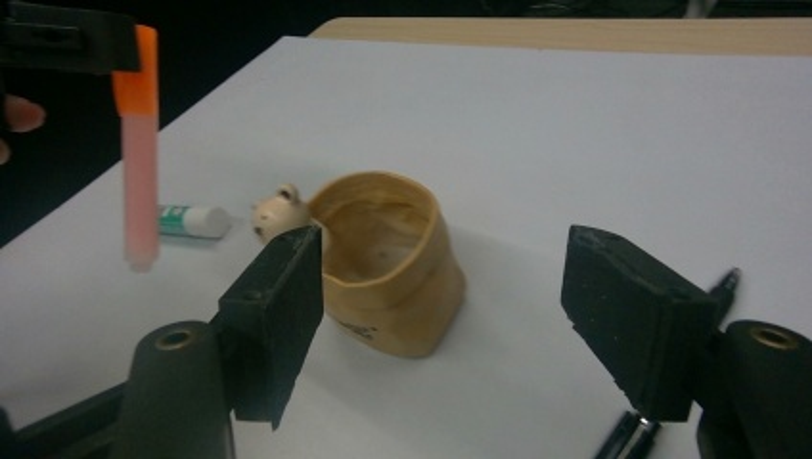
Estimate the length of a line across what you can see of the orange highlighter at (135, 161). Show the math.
Actual size: about 9.8 cm
Endpoints: (135, 73), (135, 270)
Size in the image = 270 - 73 = 197 px
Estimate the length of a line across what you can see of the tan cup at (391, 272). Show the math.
Actual size: about 9.4 cm
Endpoints: (375, 172), (405, 354)
Size in the image = sqrt((405 - 375)^2 + (354 - 172)^2) = 184 px
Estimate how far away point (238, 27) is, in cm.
129.1
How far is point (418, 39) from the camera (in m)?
0.517
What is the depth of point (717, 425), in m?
0.063
